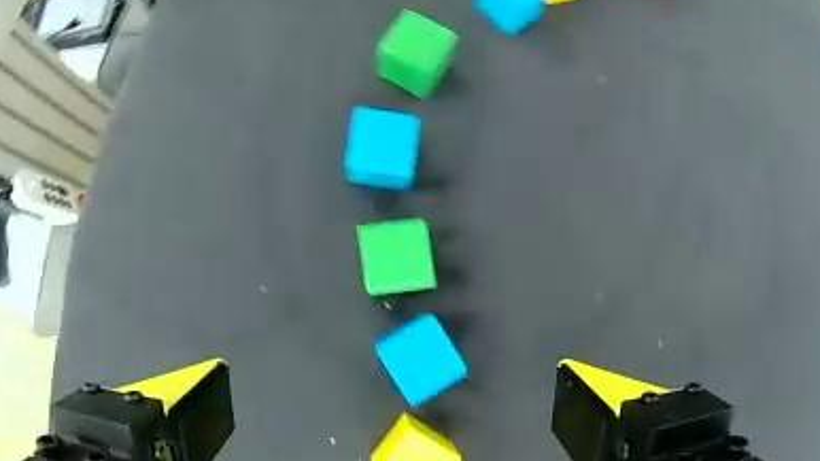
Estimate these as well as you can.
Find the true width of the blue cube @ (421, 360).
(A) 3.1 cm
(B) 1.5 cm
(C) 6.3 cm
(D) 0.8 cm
A
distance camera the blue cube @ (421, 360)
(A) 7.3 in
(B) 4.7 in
A
